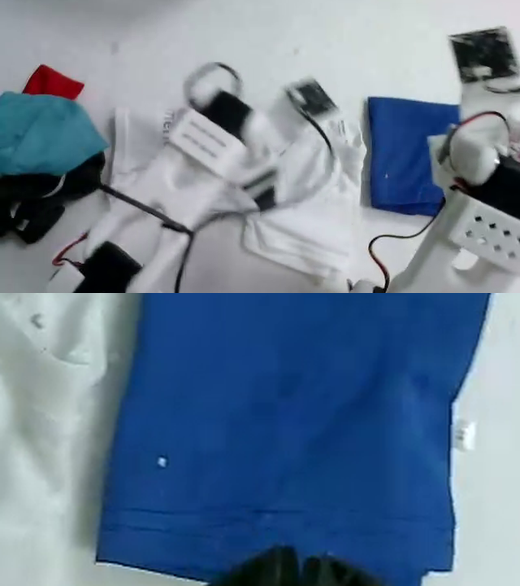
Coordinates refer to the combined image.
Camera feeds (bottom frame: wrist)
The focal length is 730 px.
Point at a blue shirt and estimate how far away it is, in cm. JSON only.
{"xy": [298, 363], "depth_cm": 29.0}
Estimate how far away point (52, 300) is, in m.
0.285
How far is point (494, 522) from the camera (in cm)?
33.5
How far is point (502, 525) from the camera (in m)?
0.336
